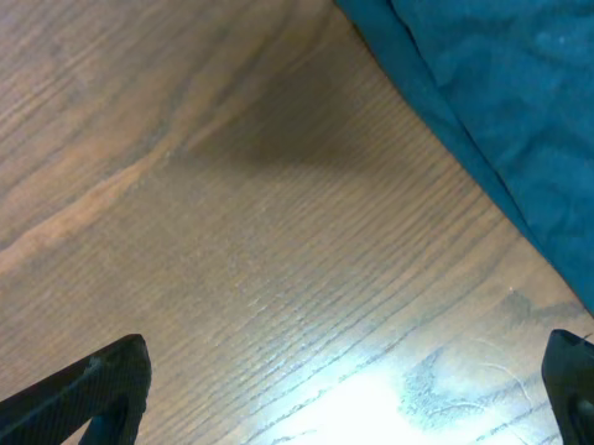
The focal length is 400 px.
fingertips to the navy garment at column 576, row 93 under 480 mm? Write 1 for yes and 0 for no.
1
